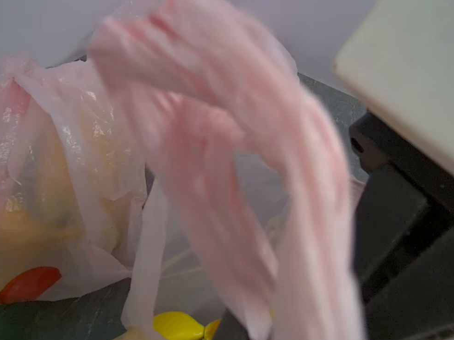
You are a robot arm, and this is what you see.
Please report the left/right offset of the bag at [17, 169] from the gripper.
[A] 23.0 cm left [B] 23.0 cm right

[A] 23.0 cm left

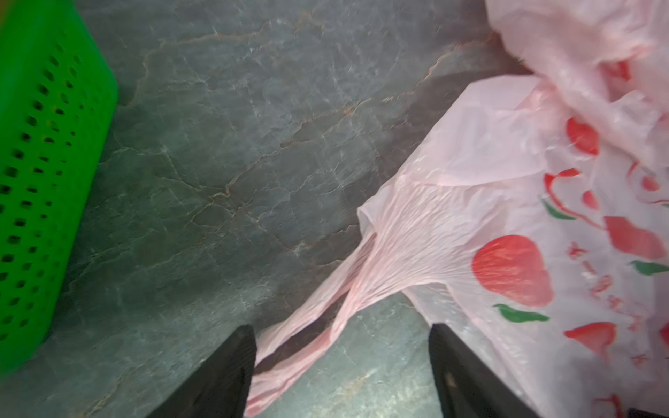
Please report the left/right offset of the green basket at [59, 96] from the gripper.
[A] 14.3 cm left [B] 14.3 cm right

[A] 14.3 cm left

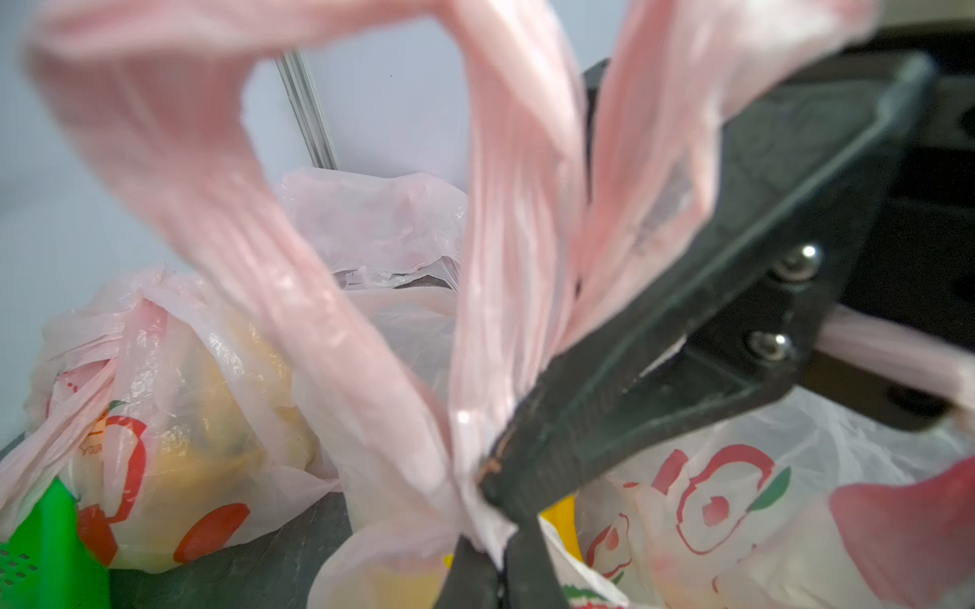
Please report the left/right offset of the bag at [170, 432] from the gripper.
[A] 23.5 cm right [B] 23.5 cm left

[B] 23.5 cm left

